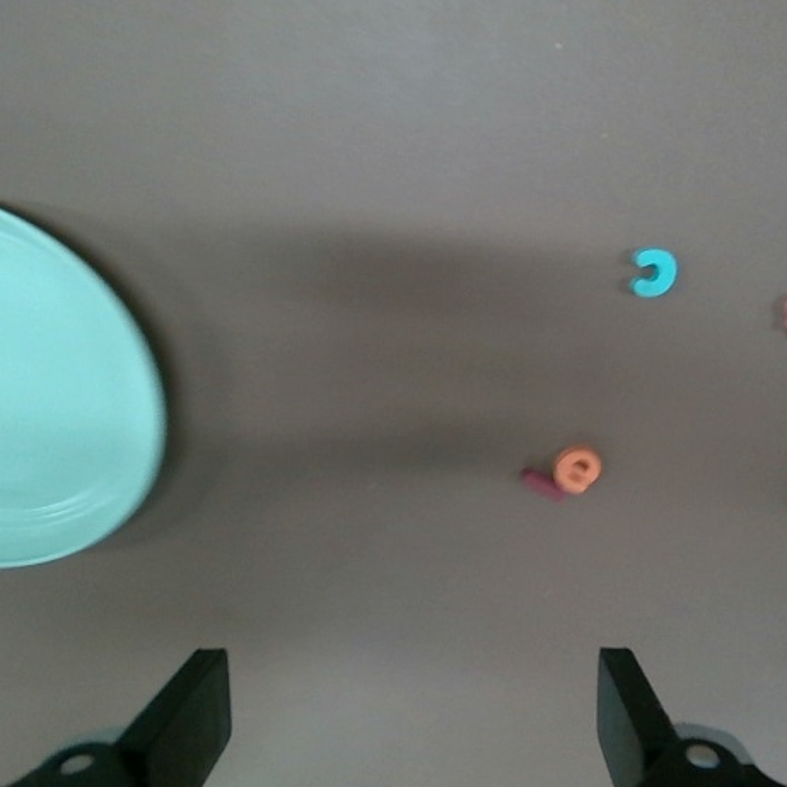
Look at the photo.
> how far forward along the gripper's axis is the green plate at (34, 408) relative to the finger tips
Give it in cm. Number only.
18.3
> How far does the green plate sit to either side of the jaws in cm?
left: 21.0
